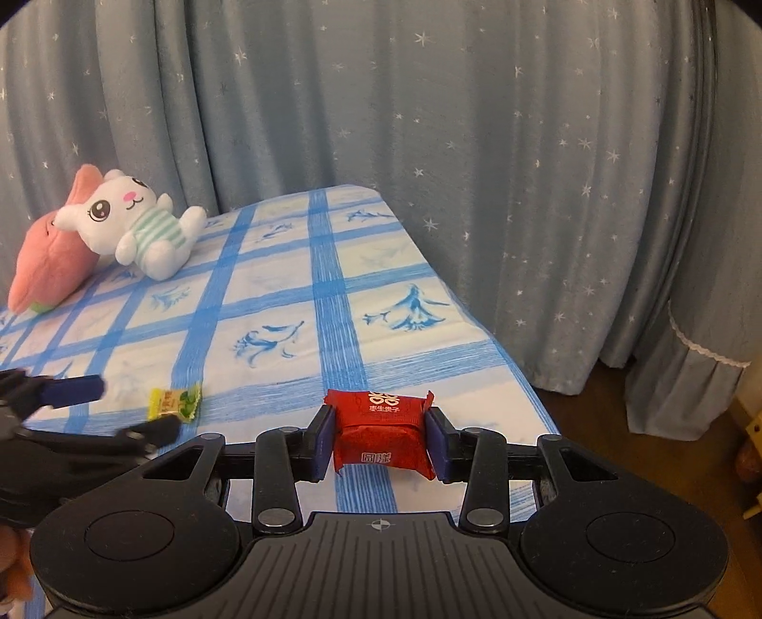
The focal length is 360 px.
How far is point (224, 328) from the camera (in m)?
0.278
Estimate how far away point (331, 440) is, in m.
0.117
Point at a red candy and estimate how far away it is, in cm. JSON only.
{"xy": [381, 428], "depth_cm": 12.9}
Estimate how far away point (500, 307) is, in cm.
95.4
